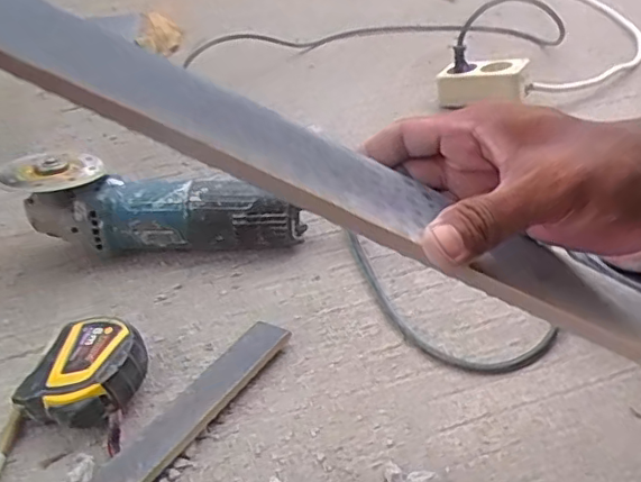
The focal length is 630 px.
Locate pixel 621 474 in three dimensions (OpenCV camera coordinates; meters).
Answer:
(0.183, 0.142, 0.389)

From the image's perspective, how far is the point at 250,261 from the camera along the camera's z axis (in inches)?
22.15

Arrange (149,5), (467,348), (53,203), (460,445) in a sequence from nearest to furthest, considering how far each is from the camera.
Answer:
1. (460,445)
2. (467,348)
3. (53,203)
4. (149,5)

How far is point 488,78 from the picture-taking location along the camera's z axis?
744 mm

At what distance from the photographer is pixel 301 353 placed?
1.561ft

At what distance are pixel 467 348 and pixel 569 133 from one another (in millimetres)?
242

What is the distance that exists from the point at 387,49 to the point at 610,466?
2.383ft

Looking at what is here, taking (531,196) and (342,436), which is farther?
(342,436)

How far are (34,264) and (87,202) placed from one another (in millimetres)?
76

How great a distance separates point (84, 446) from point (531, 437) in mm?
294

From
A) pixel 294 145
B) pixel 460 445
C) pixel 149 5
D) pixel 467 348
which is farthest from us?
pixel 149 5

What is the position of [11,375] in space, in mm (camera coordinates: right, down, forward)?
(-235, 102, 478)

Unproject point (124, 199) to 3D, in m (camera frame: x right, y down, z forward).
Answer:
(-0.171, -0.036, 0.548)

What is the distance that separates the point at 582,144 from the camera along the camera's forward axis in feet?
0.86

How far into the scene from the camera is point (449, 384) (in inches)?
17.68

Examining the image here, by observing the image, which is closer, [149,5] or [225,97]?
[225,97]

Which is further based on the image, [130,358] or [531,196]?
[130,358]

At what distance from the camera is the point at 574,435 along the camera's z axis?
41.2cm

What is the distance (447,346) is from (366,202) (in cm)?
24.7

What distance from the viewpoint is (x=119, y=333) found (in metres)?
0.45

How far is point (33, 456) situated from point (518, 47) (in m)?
0.79

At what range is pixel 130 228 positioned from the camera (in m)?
0.55

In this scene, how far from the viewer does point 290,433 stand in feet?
1.38
